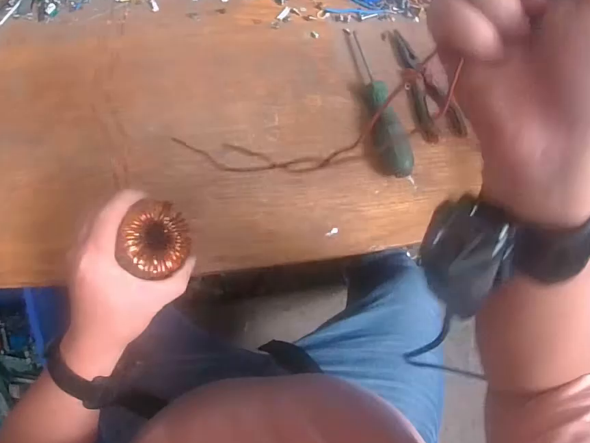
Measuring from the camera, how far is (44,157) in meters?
0.391

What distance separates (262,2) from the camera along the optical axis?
48.5 cm

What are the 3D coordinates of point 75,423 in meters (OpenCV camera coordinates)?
(-0.186, 0.186, 0.306)

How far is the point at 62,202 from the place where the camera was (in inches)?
15.25

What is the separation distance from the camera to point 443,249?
0.524 ft

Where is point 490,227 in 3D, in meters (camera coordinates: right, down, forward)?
(0.083, 0.004, 0.165)

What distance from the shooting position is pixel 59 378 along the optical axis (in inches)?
11.21

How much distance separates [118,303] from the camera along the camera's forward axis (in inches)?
11.15

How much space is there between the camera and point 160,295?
30.8 centimetres

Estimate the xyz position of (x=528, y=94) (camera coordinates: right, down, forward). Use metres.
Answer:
(0.087, -0.043, 0.132)

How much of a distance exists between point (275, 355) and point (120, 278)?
33.9cm

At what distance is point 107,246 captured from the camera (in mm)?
278

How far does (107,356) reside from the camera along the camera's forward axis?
0.294 metres
